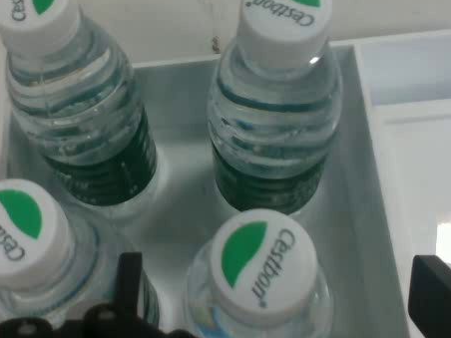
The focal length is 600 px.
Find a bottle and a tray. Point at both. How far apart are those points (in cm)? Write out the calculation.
Bottle: at (275, 88), depth ≈ 23.1 cm
Tray: at (344, 220), depth ≈ 36.1 cm
Offset in the image plane ≈ 8.9 cm
Depth offset = 36.1 − 23.1 = 13.0 cm
Distance = √(offset in the image plane² + depth offset²) = √(8.9² + 13.0²) = 15.8 cm
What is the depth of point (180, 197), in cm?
38.0
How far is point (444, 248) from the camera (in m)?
0.280
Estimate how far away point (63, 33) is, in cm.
22.4
